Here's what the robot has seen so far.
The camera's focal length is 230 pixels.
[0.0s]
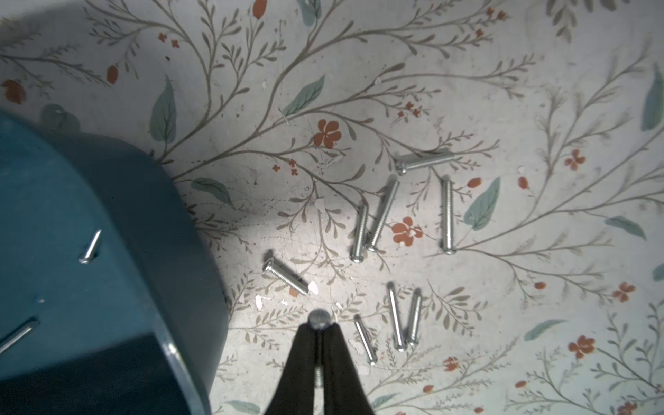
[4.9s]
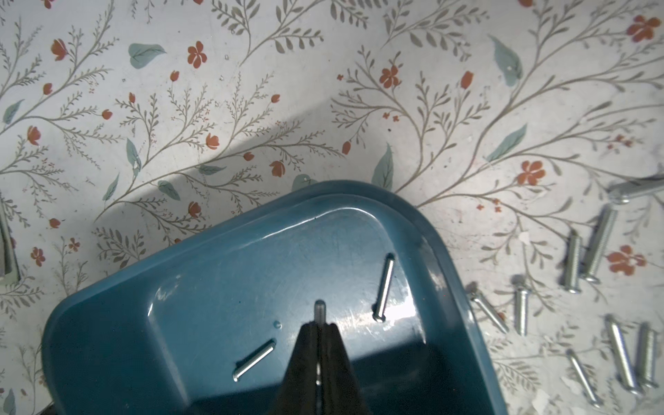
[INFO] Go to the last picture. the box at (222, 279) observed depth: 0.193 metres.
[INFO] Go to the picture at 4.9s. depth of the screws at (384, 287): 0.170 metres.
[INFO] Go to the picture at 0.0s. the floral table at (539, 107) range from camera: 0.138 metres.
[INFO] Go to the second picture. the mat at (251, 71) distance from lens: 0.176 metres.
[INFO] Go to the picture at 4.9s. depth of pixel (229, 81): 0.180 metres.
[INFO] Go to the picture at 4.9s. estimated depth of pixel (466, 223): 0.159 metres.
